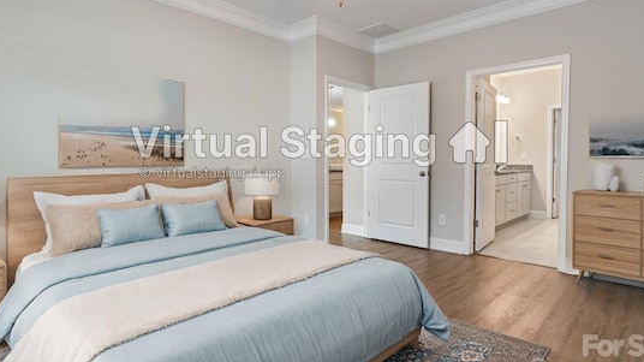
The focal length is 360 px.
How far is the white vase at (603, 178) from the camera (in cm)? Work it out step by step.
Edges: (604, 163), (604, 190)
True size ≈ 25.1 cm
Apparent size = 190 − 163 = 27 px
Depth = focal length × true size / apparent size = 360 × 25.1 / 27 = 334.7 cm
